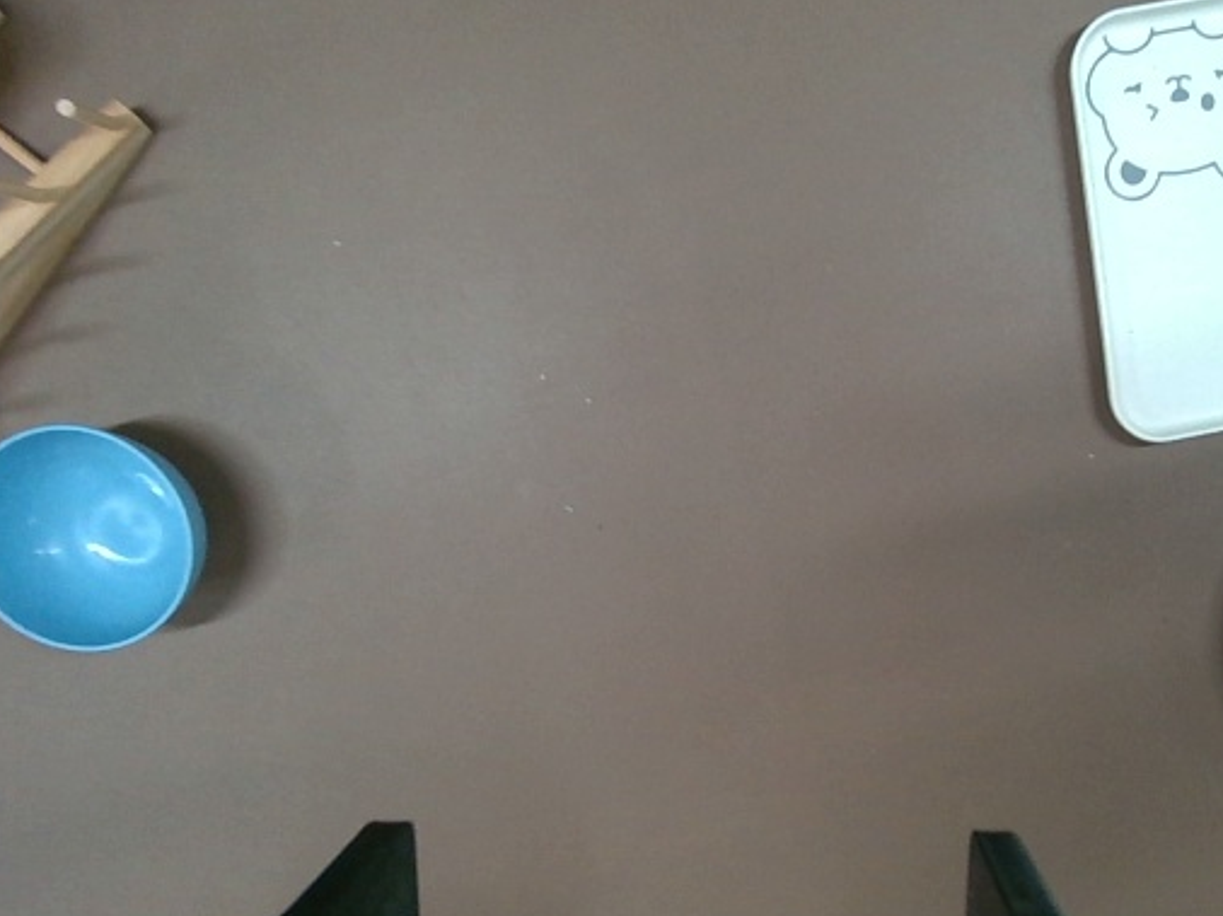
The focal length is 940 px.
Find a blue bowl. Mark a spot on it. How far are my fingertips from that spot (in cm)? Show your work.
Where the fingertips would meet: pixel (695, 881), depth ~ 16.4 cm
Blue bowl: pixel (88, 528), depth ~ 58.1 cm
Ahead = object depth - fingertip depth = 58.1 - 16.4 = 41.7 cm
Right of the fingertips ~ -40.7 cm
Down from the fingertips ~ -6.2 cm
Straight-line distance = sqrt(ahead**2 + right**2 + down**2) = sqrt(41.7**2 + (-40.7)**2 + (-6.2)**2) = 58.6 cm
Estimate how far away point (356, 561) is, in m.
0.607
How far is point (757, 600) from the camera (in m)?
0.622
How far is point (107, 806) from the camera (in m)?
0.626
